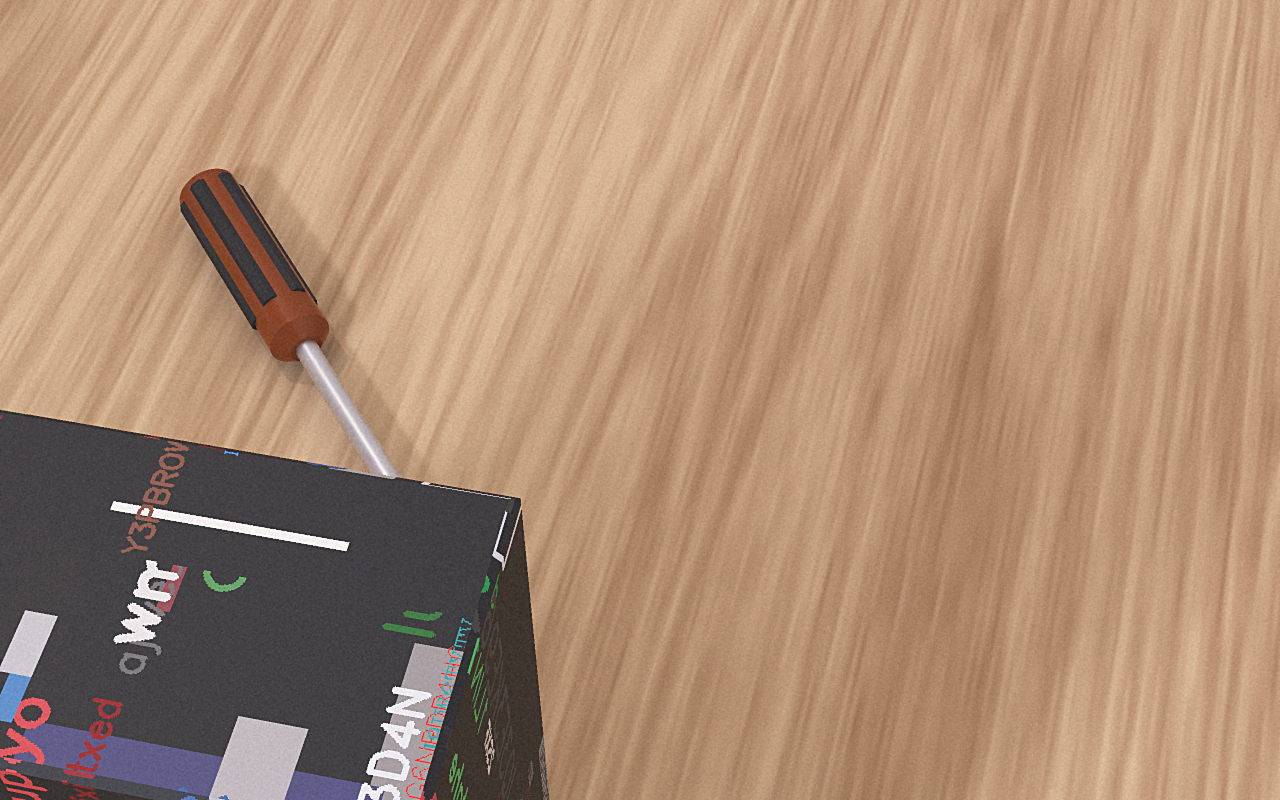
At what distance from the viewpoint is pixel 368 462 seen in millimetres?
391

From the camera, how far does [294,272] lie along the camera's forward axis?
416 millimetres

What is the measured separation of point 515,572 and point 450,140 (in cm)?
27.5

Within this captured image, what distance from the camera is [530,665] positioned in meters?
0.204

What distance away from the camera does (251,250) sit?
0.416 metres

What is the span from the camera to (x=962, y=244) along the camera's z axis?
1.419ft

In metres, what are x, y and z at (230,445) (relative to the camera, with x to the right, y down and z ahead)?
(-0.079, 0.009, 0.403)

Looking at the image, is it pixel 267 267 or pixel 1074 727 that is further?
pixel 267 267

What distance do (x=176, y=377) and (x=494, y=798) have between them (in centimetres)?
23.5

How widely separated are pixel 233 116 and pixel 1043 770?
0.225 metres

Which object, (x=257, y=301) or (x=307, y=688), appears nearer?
(x=307, y=688)

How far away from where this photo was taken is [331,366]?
405mm

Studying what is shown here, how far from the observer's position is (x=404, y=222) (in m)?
0.437

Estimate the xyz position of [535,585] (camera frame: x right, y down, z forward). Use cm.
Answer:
(-1.9, 3.4, 38.4)

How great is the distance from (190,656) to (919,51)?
1.068 feet

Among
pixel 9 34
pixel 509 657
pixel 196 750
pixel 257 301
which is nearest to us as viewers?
pixel 196 750

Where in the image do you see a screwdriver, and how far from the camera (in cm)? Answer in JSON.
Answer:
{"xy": [272, 295], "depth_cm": 40.8}

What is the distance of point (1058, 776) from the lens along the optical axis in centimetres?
36.0
